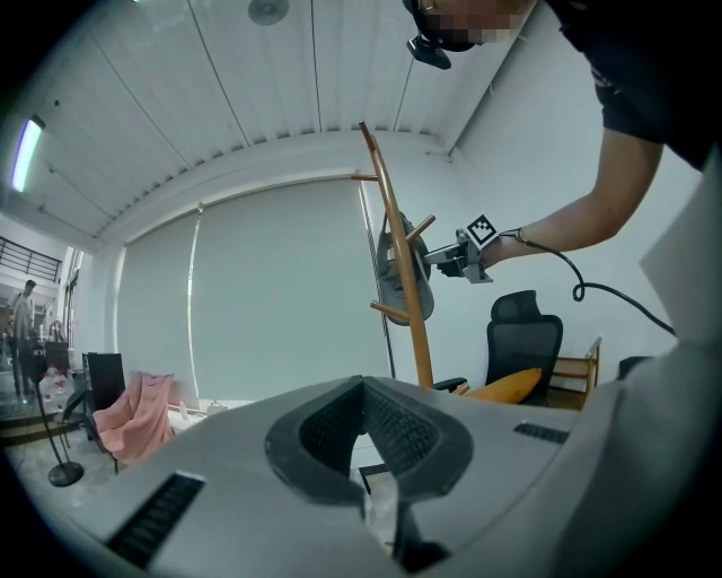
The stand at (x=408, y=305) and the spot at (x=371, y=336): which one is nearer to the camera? It looks like the stand at (x=408, y=305) is nearer.
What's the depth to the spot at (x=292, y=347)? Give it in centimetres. I'd say 130.9cm.
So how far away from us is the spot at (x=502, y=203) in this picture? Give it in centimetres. The depth is 116.2cm.
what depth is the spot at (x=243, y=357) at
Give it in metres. Approximately 1.239m.
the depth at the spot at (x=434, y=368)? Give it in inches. I'd estimate 44.2in.
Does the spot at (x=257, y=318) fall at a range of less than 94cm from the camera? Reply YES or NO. NO
